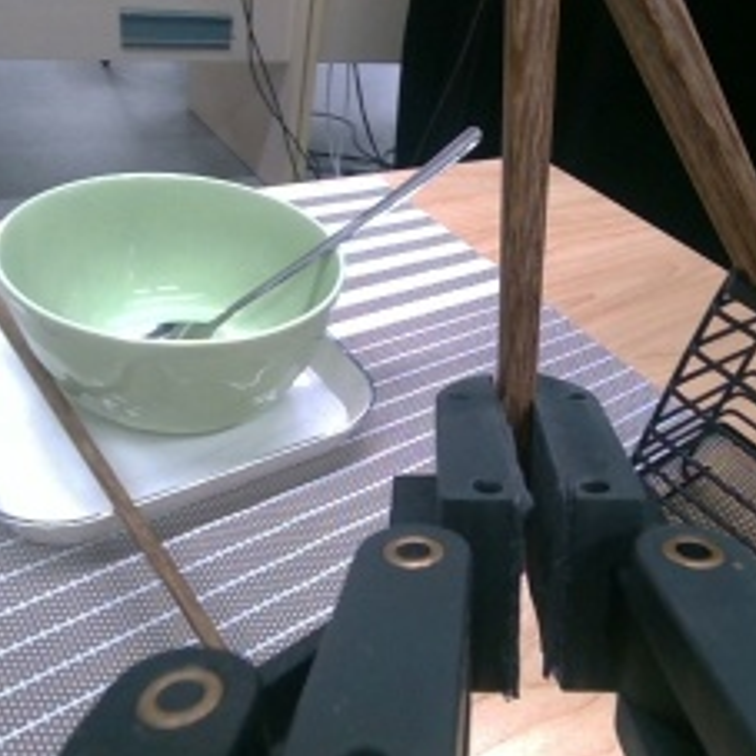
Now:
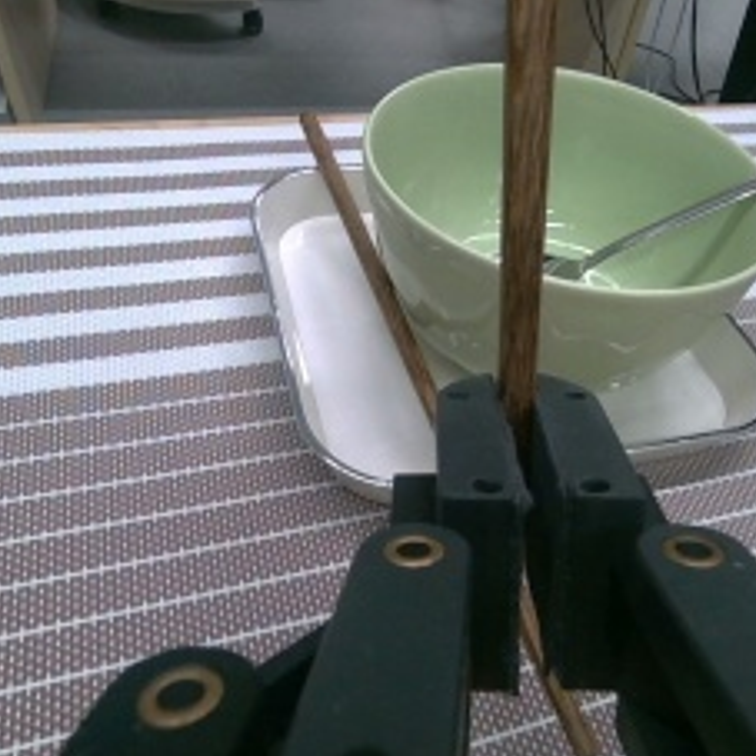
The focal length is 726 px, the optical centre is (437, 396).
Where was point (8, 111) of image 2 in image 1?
out of view
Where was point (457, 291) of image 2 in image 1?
[93, 364]
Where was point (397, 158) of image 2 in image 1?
[28, 264]
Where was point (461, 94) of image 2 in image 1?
[80, 205]
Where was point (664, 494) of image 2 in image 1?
[304, 489]
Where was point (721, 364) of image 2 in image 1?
[340, 384]
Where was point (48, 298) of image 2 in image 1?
out of view
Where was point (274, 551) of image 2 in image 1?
out of view
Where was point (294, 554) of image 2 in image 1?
out of view
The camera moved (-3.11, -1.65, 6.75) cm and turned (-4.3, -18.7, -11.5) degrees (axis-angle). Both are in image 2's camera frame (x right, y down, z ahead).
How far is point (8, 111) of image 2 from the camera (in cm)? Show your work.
In image 1: out of view, so can't triangulate
Depth by eye ≈ 123.5 cm
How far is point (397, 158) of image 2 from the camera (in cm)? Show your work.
In image 1: (28, 264)
Lens distortion: small
Corrected for the turn = (28, 264) rotated by (4.3, 18.7, 11.5) degrees = (329, 175)
Shift in x = 329 - 397 = -68 px
Pixels from centre = 329 - 437 = -108 px
Depth = (focal length · move right - pixels from centre · move ahead) / shift = (726 · (-3.11) - (-108) · 6.75) / (-68) = (-2257.86 - (-729)) / (-68) = -1528.86 / (-68) = 22.5 cm
